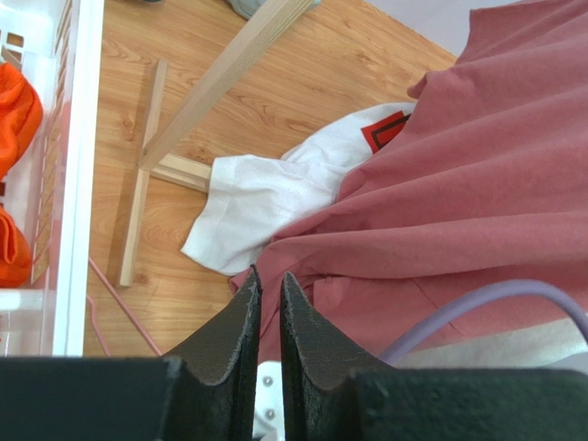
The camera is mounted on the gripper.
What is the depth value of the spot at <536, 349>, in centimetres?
33.9 centimetres.

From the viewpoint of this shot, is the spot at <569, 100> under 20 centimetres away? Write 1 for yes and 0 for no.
0

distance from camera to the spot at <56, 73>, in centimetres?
37.4 centimetres.

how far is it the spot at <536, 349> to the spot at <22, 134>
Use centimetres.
44.4 centimetres.

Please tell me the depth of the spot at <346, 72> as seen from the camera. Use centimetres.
75.4 centimetres.

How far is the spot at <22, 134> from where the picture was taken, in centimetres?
33.5 centimetres.

